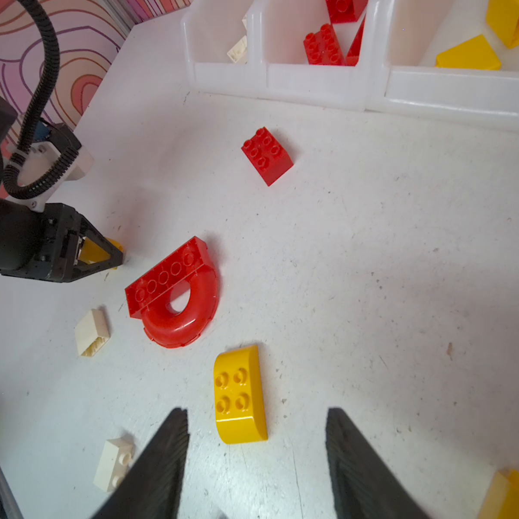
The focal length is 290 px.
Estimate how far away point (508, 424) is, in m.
0.16
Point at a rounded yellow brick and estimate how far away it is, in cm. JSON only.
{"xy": [239, 386], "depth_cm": 21.6}
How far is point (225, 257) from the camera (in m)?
0.29
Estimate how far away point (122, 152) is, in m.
0.47
